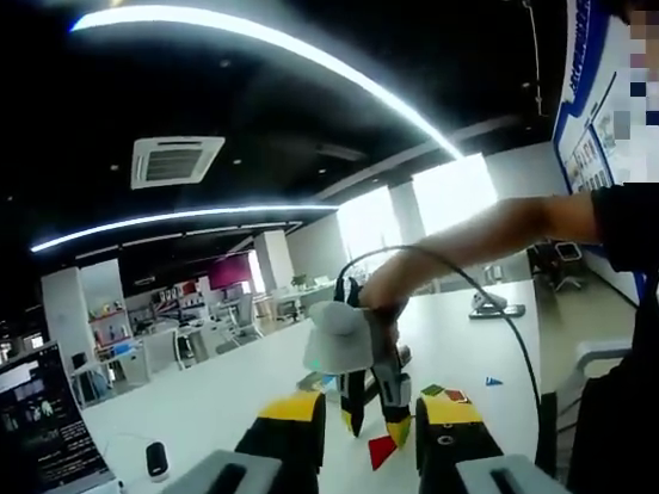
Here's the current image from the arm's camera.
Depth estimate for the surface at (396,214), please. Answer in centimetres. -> Around 453.6 cm.
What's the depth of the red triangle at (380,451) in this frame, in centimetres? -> Around 23.5 cm.
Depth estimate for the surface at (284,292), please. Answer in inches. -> Around 196.6 in.
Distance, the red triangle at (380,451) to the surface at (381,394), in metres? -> Around 0.087 m.
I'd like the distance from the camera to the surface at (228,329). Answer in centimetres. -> Around 280.9 cm.
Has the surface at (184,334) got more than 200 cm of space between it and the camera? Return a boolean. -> True
